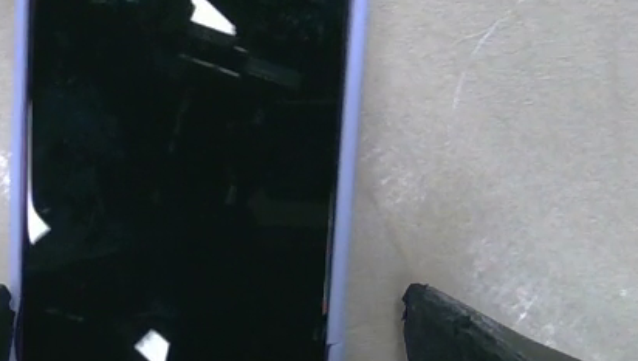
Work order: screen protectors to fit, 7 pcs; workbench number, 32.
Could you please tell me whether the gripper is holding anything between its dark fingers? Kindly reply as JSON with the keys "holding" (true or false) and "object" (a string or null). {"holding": false, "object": null}
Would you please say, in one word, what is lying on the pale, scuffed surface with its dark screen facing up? Phone
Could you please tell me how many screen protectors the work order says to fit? 7 pcs
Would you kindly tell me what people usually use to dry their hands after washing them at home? A hand towel
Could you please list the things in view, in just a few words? Phone, case, gripper fingers, scuffed surface
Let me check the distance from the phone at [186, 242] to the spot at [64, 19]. approx 5.7cm
